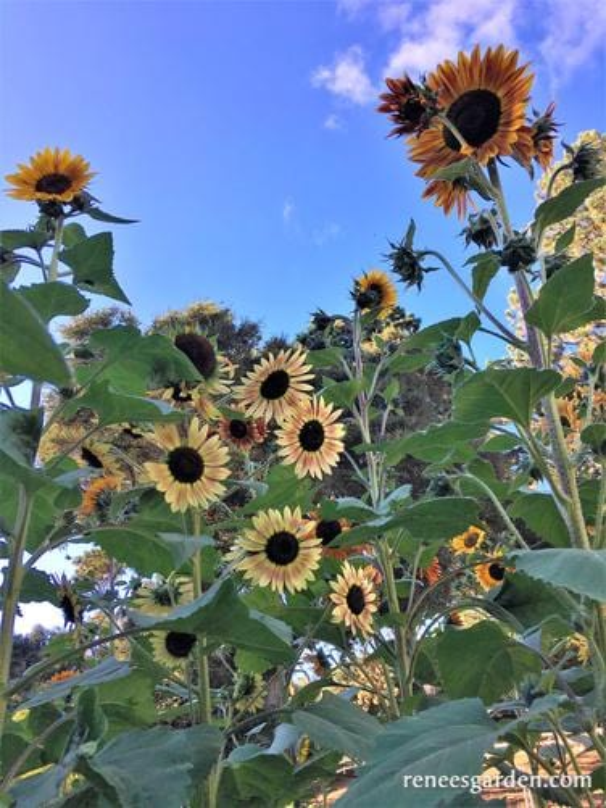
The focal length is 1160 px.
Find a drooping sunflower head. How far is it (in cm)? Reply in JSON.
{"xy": [278, 550], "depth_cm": 173.8}
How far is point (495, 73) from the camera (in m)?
1.680
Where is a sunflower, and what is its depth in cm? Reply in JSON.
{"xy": [189, 466], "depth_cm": 162.0}
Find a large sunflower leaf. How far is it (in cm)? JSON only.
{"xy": [424, 757], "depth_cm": 123.1}
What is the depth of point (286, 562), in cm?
174.7
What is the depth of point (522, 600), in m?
1.658
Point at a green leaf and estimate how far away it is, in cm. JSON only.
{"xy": [226, 623], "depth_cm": 131.2}
